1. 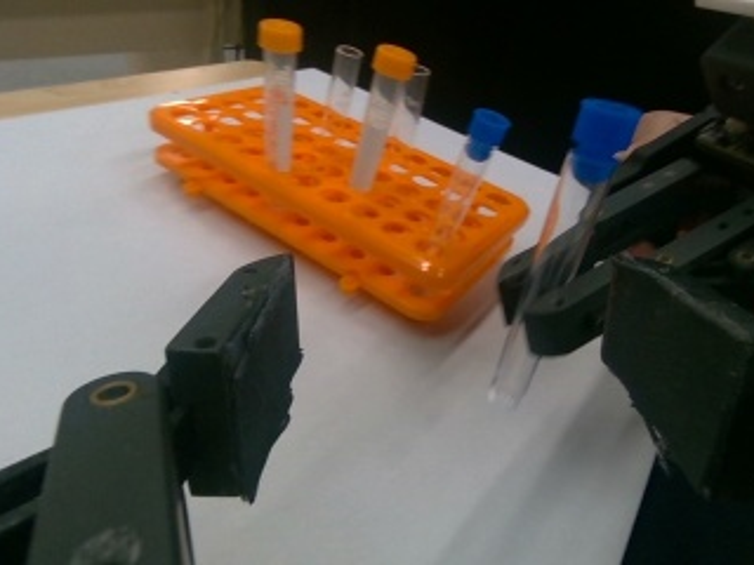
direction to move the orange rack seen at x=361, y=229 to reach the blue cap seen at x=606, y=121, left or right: right
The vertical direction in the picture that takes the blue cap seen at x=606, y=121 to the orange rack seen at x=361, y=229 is down.
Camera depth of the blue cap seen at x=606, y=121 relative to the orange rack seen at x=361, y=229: closer.
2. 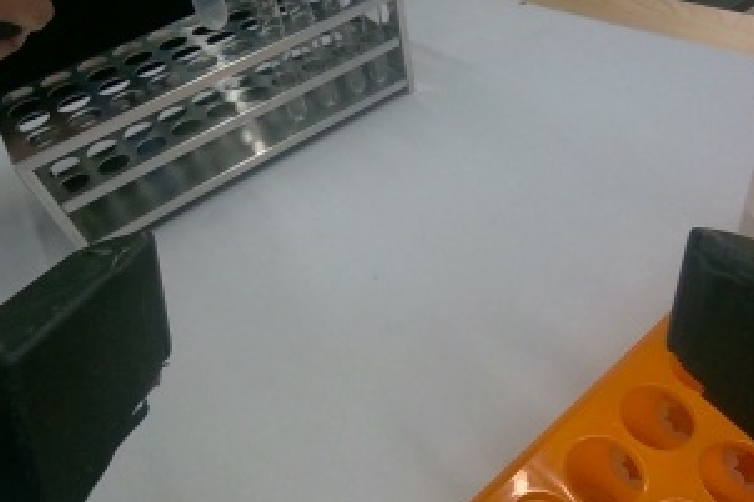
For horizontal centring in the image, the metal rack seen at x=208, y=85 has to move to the right.
